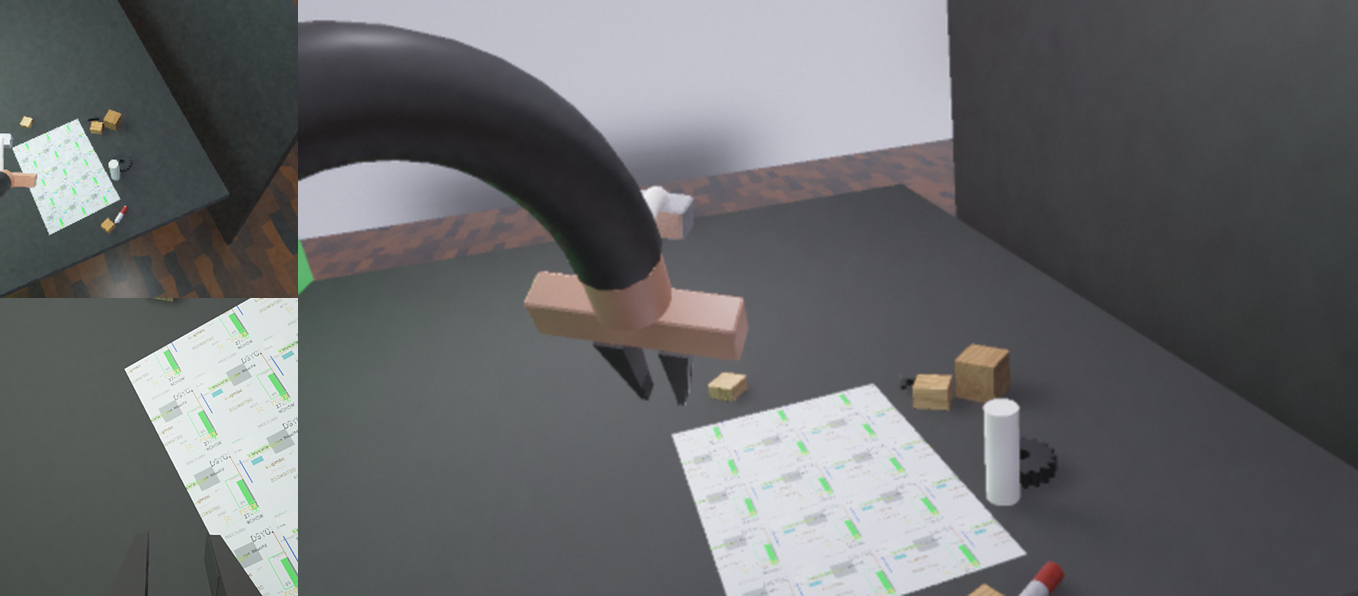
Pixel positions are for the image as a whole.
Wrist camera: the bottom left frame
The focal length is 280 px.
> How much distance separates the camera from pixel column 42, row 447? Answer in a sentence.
The depth is 265 mm.
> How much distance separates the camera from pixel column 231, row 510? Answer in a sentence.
The depth is 224 mm.
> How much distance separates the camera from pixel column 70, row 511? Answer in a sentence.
The depth is 250 mm.
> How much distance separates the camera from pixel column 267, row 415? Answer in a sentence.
The depth is 231 mm.
